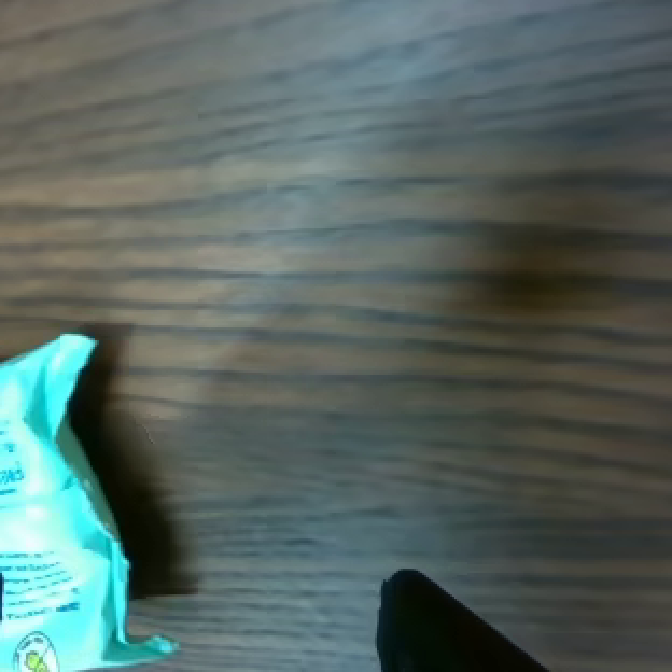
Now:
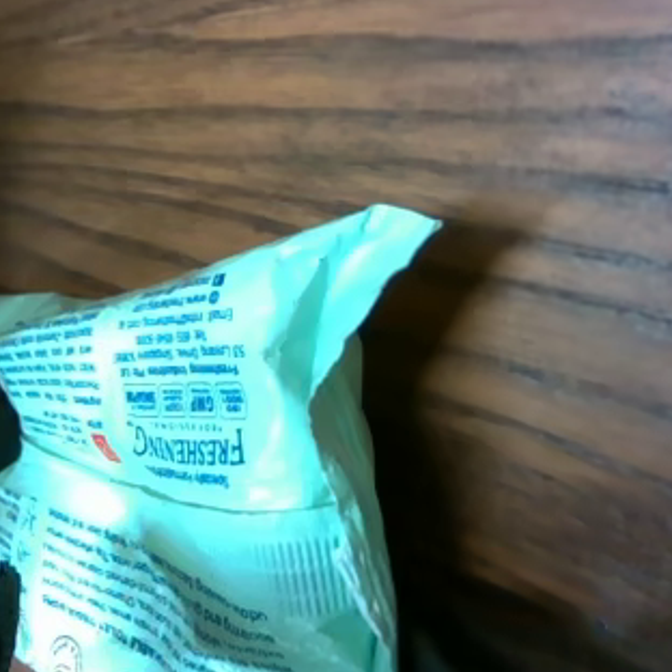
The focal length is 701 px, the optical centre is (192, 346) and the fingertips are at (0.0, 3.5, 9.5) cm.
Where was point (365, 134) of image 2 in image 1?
[28, 257]
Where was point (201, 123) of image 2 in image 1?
out of view
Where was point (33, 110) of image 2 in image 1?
out of view
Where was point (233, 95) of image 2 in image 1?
out of view
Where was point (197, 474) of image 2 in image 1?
out of view
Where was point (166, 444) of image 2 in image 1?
out of view
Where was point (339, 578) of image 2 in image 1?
[87, 518]
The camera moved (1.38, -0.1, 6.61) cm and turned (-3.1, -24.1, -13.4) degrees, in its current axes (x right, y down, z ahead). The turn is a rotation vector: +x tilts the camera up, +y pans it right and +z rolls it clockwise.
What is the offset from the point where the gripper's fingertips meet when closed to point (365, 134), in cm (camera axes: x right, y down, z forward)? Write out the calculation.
In image 1: (28, 257)
Lens distortion: small
Corrected for the turn = (28, 257) rotated by (3.1, 24.1, 13.4) degrees = (355, 217)
Parallax in y = 217 - 134 = 83 px
Pixels from centre = 217 - 346 = -129 px
Depth = (focal length * move down - pixels from centre * move ahead) / parallax = (701 * (-0.1) - (-129) * 6.61) / 83 = (-70.1 - (-852.69)) / 83 = 782.59 / 83 = 9.4 cm
Right of the camera = (x - centre x) * depth / focal length = (365 - 192) * 9.4 / 701 = 2.3 cm
Down from the camera = (y - centre y) * depth / focal length = (134 - 346) * 9.4 / 701 = -2.8 cm
From the fingertips = (right, down, depth) - fingertips = (2.3, -2.8, 9.4) - (0.0, 3.5, 9.5) = (2.3, -6.3, -0.1) cm
If I closed now, would that point be between the fingertips? no
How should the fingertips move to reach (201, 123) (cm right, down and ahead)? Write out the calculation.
In image 1: out of view, so can't triangulate
Depth by eye ≈ 11.1 cm
Right of the camera = (x - centre x) * depth / focal length = (201 - 192) * 11.1 / 701 = 0.1 cm
Down from the camera = (y - centre y) * depth / focal length = (123 - 346) * 11.1 / 701 = -3.5 cm
From the fingertips = (right, down, depth) - fingertips = (0.1, -3.5, 11.1) - (0.0, 3.5, 9.5) = (0.1, -7.0, 1.6) cm
If I closed now, would that point be between the fingertips? no
